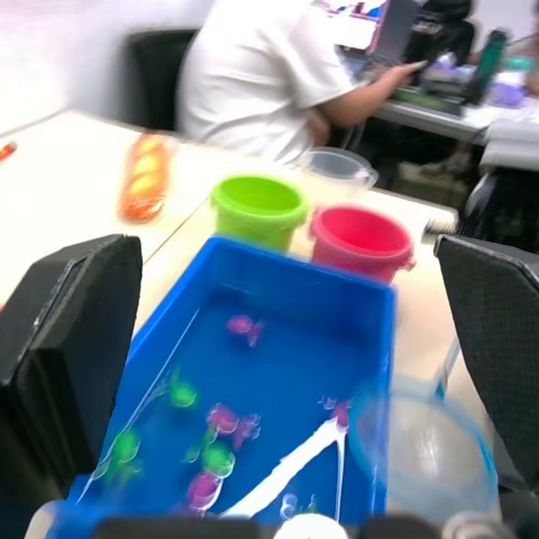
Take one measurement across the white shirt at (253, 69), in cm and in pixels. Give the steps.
Real span ≈ 35.4 cm
Opposite edges: (187, 53), (344, 93)
Span in the image = sqrt((344 - 187)^2 + (93 - 53)^2) = 162 px
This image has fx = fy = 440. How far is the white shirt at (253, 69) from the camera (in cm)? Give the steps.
Distance from the camera = focal length * real span / span in the image = 440 * 35.4 / 162 = 96.1 cm
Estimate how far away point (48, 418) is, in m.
0.063
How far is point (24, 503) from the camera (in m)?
0.064
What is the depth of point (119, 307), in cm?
8.3
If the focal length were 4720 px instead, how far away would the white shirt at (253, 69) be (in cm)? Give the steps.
Distance from the camera = focal length * real span / span in the image = 4720 * 35.4 / 162 = 1031.4 cm
